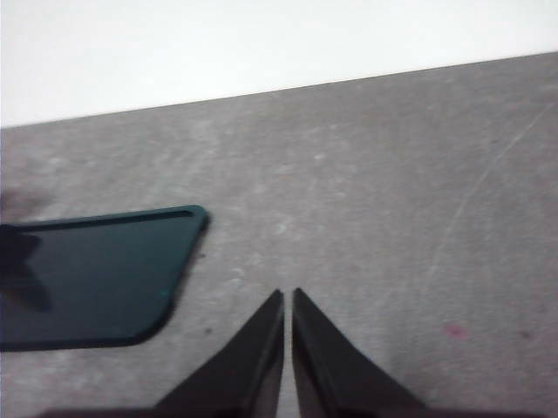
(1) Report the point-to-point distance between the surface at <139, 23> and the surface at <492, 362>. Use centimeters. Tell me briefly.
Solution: roughly 66.7 centimetres
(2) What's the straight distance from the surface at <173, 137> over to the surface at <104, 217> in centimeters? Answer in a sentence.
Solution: I'd say 20.3 centimetres.
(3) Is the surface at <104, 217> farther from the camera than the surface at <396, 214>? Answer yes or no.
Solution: Yes
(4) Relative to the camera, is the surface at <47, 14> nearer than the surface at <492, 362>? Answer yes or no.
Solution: No
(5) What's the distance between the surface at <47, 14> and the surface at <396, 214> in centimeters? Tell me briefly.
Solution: Somewhere around 65.9 centimetres.
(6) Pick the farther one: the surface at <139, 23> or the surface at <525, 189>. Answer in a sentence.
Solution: The farther one is the surface at <139, 23>.
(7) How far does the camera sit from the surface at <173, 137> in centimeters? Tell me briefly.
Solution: Looks like 58.2 centimetres.
